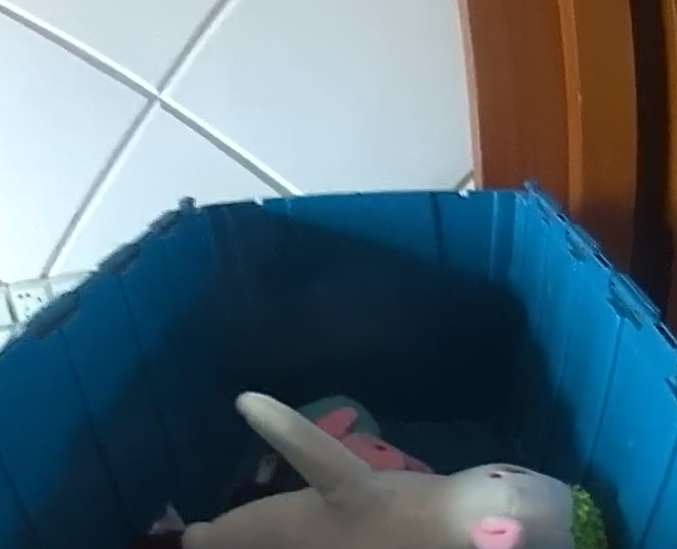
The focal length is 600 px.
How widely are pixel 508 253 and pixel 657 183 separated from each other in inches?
10.43

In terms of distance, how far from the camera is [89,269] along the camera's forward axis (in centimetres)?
92.0

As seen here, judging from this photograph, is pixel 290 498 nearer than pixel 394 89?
Yes

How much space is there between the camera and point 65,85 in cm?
82.0

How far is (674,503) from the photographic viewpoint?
0.232 m

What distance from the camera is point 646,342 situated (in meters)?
0.296

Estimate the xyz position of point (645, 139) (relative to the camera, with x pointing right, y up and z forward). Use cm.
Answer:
(40.5, 20.2, 70.2)

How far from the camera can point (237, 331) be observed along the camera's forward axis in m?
0.717

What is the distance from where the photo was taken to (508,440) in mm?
622

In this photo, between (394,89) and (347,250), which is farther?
(394,89)

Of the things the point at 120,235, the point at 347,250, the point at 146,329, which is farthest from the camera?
the point at 120,235

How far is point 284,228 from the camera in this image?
689mm

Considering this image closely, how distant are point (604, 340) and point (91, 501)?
1.215ft

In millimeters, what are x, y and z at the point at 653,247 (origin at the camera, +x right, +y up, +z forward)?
(431, 64, 738)

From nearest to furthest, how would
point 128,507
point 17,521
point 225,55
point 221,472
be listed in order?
point 17,521 < point 128,507 < point 221,472 < point 225,55

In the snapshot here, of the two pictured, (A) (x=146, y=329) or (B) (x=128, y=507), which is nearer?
(B) (x=128, y=507)

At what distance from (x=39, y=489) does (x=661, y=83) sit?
0.817 m

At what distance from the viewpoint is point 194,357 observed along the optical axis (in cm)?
59.0

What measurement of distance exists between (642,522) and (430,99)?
0.673m

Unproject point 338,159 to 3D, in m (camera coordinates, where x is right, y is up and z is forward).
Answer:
(0.003, 0.169, 0.857)

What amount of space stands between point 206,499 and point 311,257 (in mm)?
299

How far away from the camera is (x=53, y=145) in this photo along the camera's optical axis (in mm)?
851

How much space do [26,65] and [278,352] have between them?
0.601 meters
